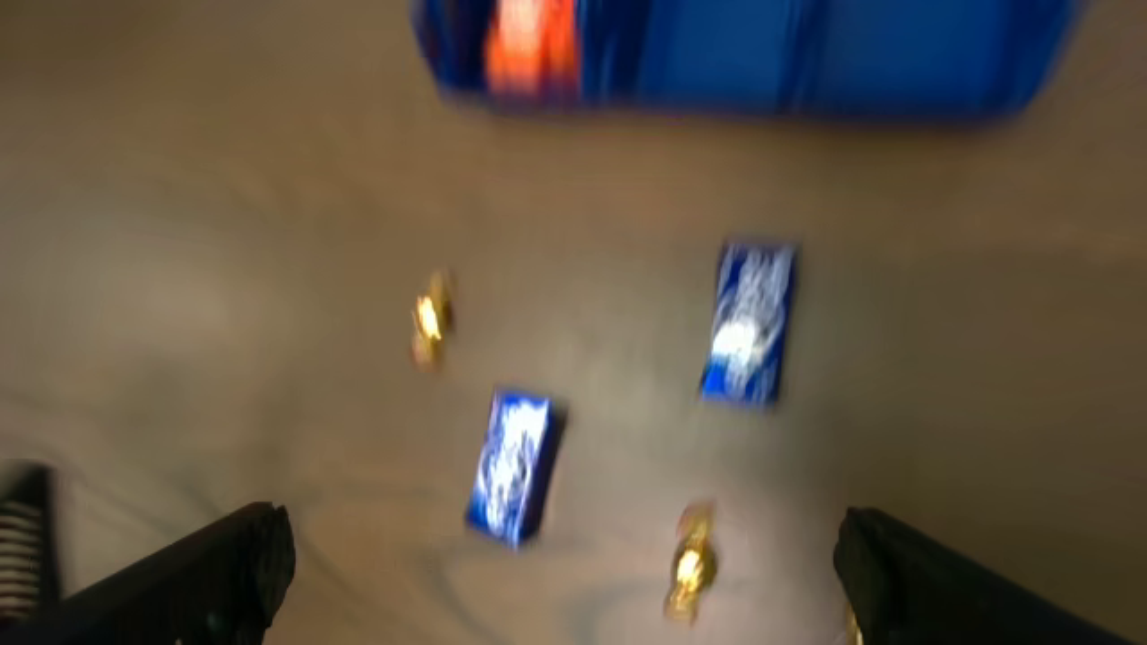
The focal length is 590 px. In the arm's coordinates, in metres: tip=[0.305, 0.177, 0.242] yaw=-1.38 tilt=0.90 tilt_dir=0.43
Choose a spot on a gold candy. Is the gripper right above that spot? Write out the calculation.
Gold candy: pixel (694, 558)
Spot straight below the gripper: (740, 495)
Offset right in the picture ≈ -0.026 m
Offset up in the picture ≈ -0.035 m
Picture right, in the arm's axes = (cos(yaw), sin(yaw)) = (cos(-1.38), sin(-1.38)) = (0.190, -0.982)
Picture up, in the arm's axes = (-sin(yaw), cos(yaw)) = (0.982, 0.190)
Move = offset right × picture right + offset up × picture up = -0.026 × (0.190, -0.982) + (-0.035) × (0.982, 0.190) = (-0.039, 0.019) m
Goal = tip + move = (0.305, 0.177) + (-0.039, 0.019) = (0.266, 0.196) m
Length of the move = √((-0.039)² + 0.019²) = 0.043 m
Lined up (within 0.02 m)? 0.043 ≥ 0.02, so no
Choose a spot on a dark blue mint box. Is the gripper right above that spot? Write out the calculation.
Dark blue mint box: pixel (758, 266)
Spot straight below the gripper: (740, 495)
Offset right in the picture ≈ 0.019 m
Offset up in the picture ≈ 0.131 m
Picture right, in the arm's axes = (cos(yaw), sin(yaw)) = (cos(-1.38), sin(-1.38)) = (0.190, -0.982)
Picture up, in the arm's axes = (-sin(yaw), cos(yaw)) = (0.982, 0.190)
Move = offset right × picture right + offset up × picture up = 0.019 × (0.190, -0.982) + 0.131 × (0.982, 0.190) = (0.132, 0.006) m
Goal = tip + move = (0.305, 0.177) + (0.132, 0.006) = (0.437, 0.183) m
Length of the move = √(0.132² + 0.006²) = 0.132 m
Lined up (within 0.02 m)? 0.132 ≥ 0.02, so no
